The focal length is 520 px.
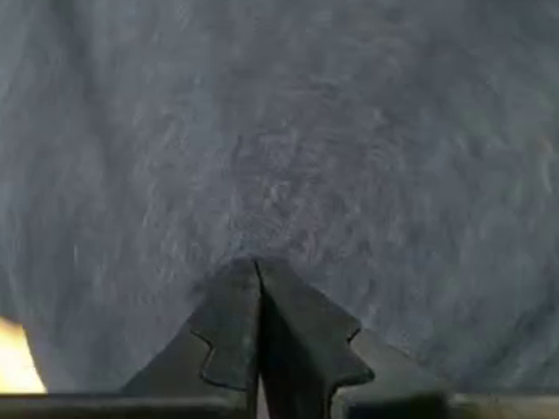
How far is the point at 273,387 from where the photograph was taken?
0.088 metres

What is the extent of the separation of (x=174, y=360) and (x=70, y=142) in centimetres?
9.4

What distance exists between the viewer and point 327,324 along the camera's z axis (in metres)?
0.077

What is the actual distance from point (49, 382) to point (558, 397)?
0.468 ft

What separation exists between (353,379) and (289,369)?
0.018 meters

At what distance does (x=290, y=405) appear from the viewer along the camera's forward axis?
0.260ft

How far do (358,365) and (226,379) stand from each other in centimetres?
1.6

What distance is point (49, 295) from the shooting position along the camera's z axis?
0.144m

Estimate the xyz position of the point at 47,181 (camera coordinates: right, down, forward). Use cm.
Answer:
(-6.5, -0.8, 13.9)

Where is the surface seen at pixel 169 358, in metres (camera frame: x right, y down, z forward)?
(-0.014, 0.019, 0.065)

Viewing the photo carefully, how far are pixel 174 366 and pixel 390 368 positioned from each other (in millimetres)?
26

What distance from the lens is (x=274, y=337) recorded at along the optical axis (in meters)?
0.085

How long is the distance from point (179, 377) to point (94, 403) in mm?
27

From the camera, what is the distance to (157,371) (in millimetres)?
62

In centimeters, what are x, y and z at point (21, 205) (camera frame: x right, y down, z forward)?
(-7.4, -0.1, 14.1)

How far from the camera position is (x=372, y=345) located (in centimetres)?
7.1

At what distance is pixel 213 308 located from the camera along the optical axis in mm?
80

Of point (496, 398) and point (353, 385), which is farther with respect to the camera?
point (353, 385)

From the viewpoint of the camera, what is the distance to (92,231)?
0.461ft
